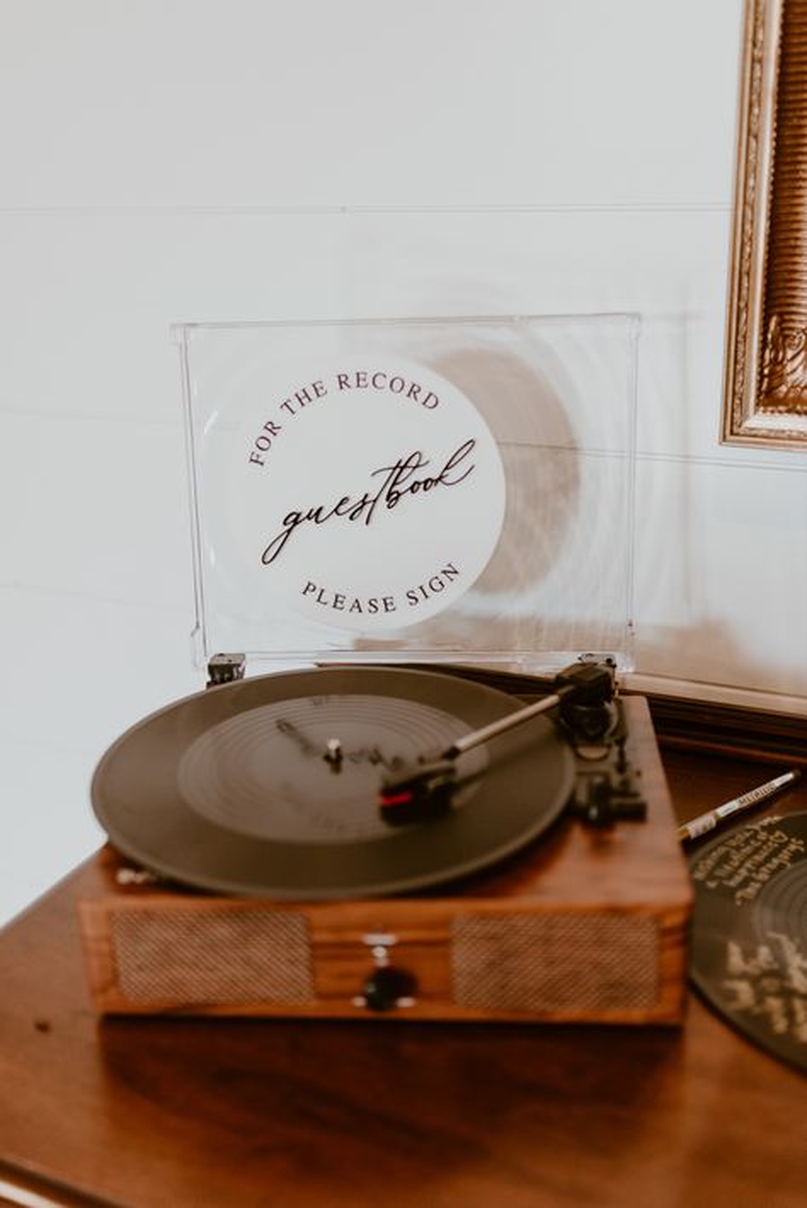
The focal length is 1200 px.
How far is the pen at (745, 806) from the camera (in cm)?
102.3
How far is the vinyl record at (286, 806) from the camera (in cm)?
88.2
